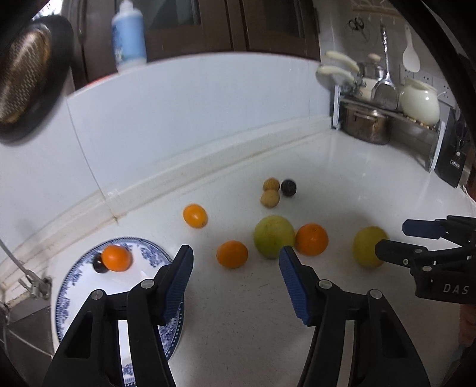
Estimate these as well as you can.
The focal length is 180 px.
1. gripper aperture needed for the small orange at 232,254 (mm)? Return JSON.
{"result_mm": 35}
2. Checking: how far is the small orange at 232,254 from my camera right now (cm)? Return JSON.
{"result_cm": 19.1}
